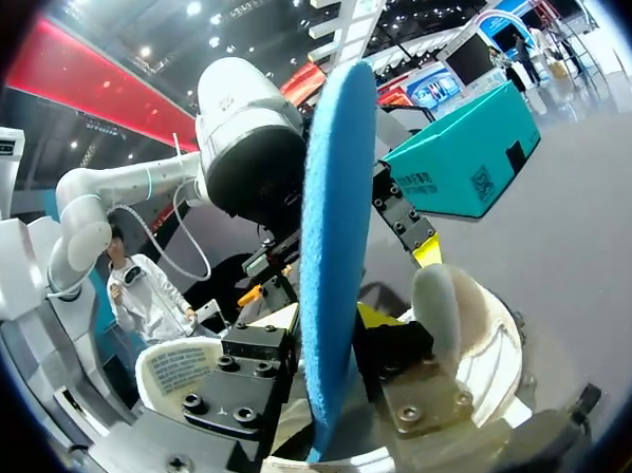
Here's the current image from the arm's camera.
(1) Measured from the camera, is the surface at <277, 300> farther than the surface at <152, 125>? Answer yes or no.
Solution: no
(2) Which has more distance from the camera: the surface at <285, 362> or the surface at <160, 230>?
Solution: the surface at <160, 230>
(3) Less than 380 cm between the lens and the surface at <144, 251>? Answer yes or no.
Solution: yes
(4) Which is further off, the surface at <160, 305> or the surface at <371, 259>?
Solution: the surface at <160, 305>
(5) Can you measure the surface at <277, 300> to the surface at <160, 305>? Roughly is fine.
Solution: 146 cm
